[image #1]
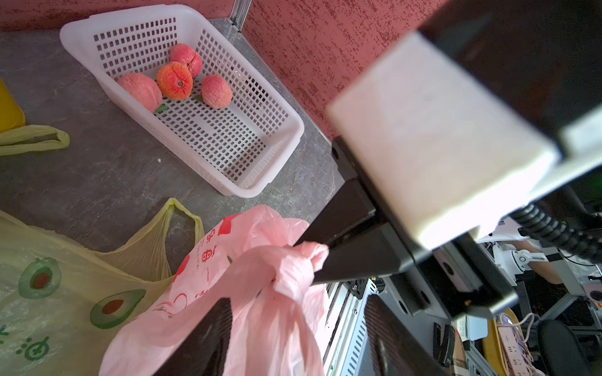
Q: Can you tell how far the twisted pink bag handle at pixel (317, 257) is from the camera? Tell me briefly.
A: Somewhere near 4.0 in.
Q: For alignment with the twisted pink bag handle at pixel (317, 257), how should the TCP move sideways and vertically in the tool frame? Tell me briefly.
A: About 0.3 in right and 0.6 in up.
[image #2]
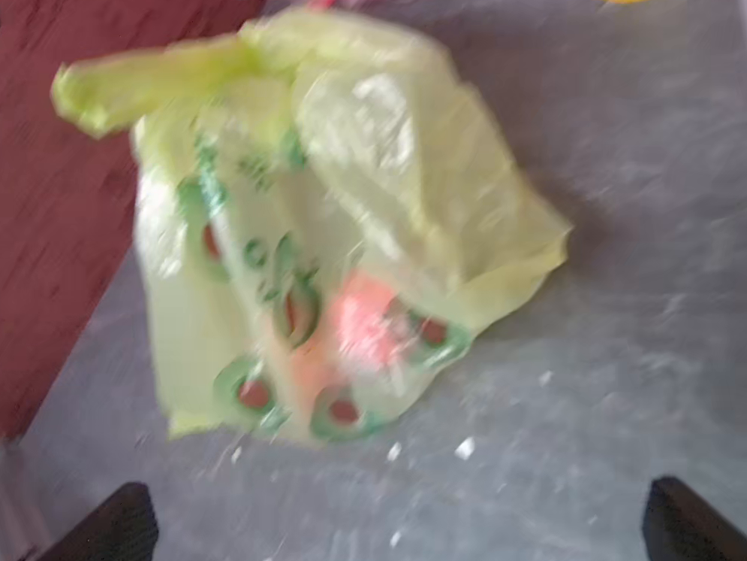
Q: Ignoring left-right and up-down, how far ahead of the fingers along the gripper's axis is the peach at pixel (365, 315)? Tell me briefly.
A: Around 6.5 in to go.
